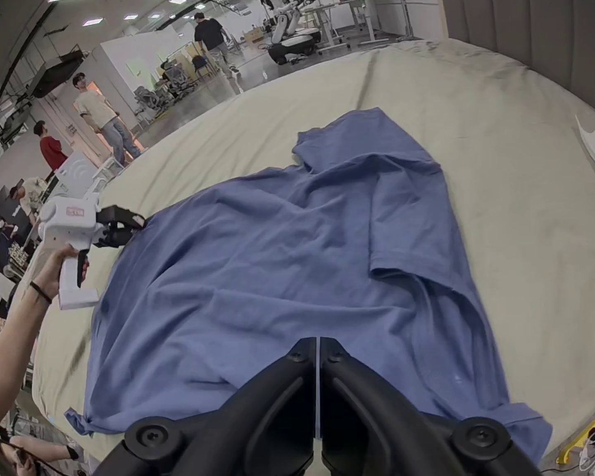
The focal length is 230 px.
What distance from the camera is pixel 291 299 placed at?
221mm

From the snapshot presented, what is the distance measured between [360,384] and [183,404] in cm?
23.4

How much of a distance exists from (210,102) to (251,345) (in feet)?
13.69

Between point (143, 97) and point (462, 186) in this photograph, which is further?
point (143, 97)

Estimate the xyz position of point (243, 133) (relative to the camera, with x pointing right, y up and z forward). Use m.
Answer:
(-0.138, 0.260, 0.542)

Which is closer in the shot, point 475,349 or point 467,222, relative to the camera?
point 475,349

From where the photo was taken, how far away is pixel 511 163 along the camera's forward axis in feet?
0.71

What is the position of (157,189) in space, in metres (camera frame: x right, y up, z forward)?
(-0.379, 0.132, 0.561)

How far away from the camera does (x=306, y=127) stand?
17.12 inches

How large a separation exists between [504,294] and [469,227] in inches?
3.15

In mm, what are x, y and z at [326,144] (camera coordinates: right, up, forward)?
(42, 141, 336)

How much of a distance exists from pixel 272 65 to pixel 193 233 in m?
4.33

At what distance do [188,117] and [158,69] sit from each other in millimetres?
3806

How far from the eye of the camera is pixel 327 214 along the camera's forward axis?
26.4cm

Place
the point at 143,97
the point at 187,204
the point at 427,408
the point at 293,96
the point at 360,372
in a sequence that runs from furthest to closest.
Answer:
the point at 143,97 → the point at 293,96 → the point at 187,204 → the point at 427,408 → the point at 360,372

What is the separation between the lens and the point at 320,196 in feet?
0.95

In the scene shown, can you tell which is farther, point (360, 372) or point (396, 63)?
point (396, 63)

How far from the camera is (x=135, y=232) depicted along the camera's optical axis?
0.43 meters

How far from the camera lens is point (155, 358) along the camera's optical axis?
0.802 ft

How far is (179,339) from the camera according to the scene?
0.24m

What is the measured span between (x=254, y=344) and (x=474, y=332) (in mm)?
198

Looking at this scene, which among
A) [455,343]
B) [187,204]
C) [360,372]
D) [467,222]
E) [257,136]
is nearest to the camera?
[360,372]

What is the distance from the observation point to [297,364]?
0.272ft
